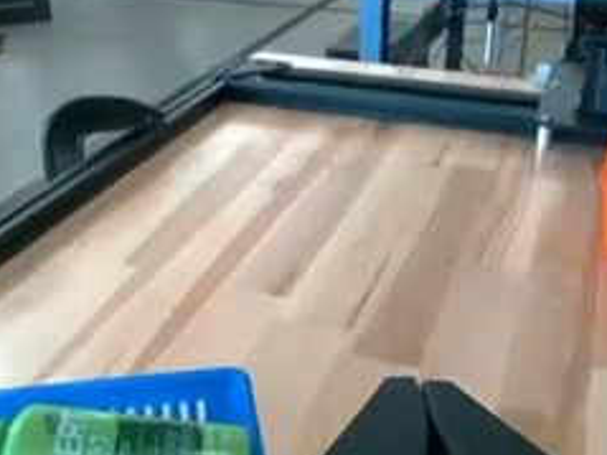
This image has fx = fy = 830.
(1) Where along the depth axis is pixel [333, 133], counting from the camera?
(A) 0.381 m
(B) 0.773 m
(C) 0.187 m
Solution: B
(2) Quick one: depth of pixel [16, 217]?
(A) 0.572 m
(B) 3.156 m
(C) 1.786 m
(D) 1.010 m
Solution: A
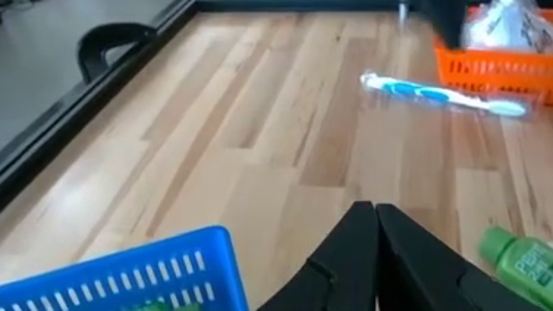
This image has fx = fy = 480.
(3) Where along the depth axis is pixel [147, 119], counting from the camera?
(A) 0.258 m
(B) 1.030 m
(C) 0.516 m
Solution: C
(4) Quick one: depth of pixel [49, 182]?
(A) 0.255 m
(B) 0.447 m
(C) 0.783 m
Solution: B
